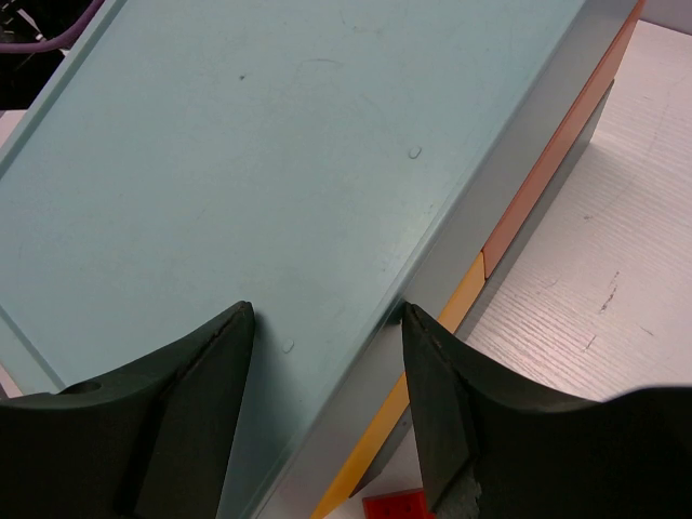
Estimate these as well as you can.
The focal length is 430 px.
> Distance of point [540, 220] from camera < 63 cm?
yes
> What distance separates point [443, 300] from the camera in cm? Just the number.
19.3
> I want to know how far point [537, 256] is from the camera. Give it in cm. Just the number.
34.5
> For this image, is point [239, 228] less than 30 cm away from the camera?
yes
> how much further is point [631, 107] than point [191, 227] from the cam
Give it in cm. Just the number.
17.8
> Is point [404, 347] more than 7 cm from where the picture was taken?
yes
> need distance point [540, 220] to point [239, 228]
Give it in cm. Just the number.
26.6
